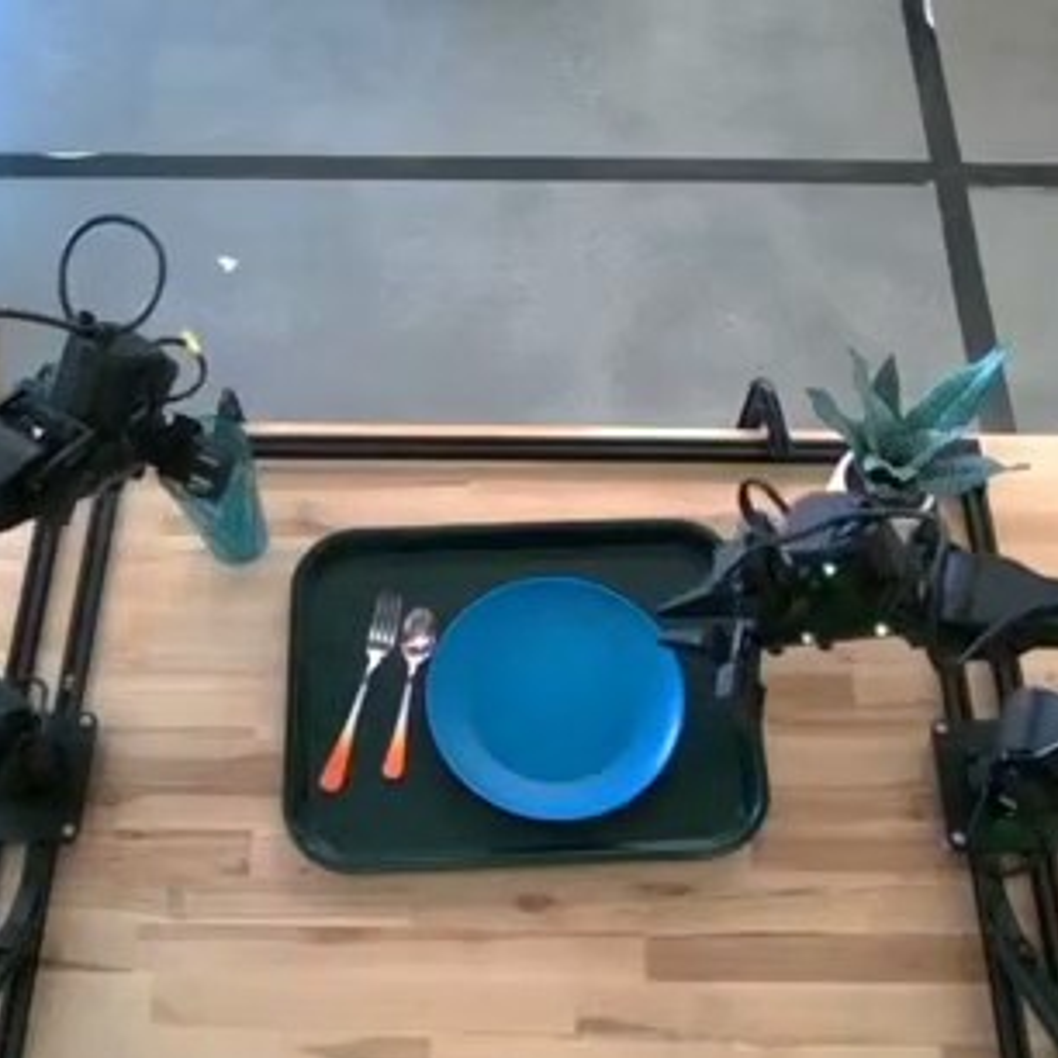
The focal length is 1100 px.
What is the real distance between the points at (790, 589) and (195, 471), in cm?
49.9
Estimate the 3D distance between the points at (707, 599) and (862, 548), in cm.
18.1
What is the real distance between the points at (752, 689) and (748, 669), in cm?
1.6
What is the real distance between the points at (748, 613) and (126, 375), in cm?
49.1
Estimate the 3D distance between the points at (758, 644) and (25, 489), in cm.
56.3
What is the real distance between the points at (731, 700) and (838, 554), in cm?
14.2
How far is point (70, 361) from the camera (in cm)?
78.7
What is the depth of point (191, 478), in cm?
93.4
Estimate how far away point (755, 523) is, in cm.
91.6
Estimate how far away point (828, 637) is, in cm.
85.5
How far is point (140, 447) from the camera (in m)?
0.90
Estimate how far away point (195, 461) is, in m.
0.93
